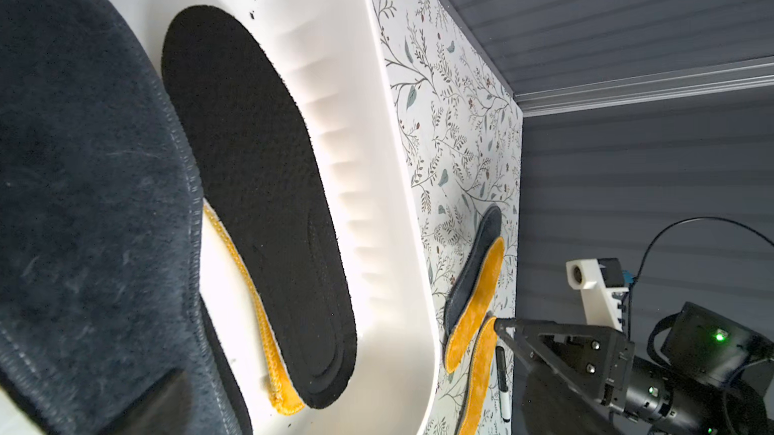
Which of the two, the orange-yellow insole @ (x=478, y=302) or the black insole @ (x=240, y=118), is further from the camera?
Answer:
the orange-yellow insole
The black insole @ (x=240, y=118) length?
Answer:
around 23.4 centimeters
